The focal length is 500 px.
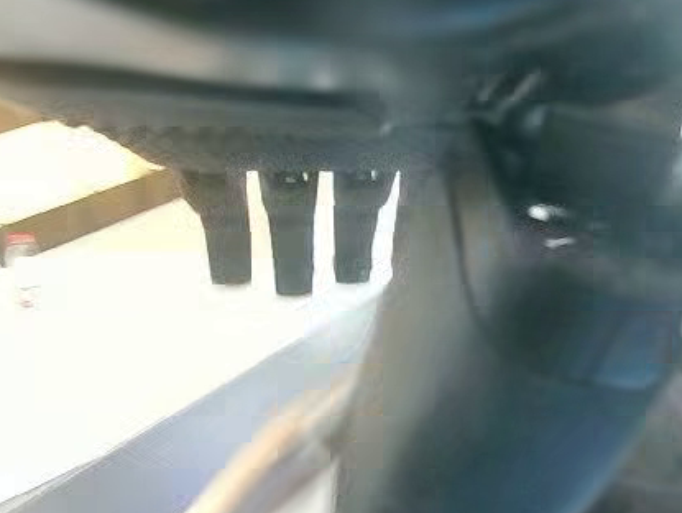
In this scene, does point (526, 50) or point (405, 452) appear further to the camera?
point (405, 452)

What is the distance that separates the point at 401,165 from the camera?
2.78 inches

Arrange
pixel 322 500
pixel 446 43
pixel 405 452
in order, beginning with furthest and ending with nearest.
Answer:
pixel 322 500 → pixel 405 452 → pixel 446 43

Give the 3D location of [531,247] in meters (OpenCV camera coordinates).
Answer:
(0.022, -0.001, 0.058)

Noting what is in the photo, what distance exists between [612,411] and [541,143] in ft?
0.11

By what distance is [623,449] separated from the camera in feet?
0.22

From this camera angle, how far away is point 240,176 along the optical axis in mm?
108

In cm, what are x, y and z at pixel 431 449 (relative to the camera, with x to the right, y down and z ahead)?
(1.3, 2.9, 7.3)

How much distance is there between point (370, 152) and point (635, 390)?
0.147 ft

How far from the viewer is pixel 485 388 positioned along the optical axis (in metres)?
0.07

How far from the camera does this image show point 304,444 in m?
0.10

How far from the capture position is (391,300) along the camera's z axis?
7.5cm

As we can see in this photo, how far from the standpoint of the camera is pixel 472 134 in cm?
6.0

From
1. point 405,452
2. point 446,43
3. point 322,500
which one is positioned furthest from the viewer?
point 322,500

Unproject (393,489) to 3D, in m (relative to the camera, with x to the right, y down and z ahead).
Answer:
(0.009, 0.039, 0.080)

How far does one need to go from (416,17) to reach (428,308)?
0.04 m

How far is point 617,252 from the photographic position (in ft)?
0.18

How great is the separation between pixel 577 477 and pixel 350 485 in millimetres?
40

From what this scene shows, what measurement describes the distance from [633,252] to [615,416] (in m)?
0.02

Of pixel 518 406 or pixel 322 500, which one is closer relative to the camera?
pixel 518 406

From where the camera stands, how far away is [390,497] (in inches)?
3.18

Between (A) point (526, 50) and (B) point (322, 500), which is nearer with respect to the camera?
(A) point (526, 50)
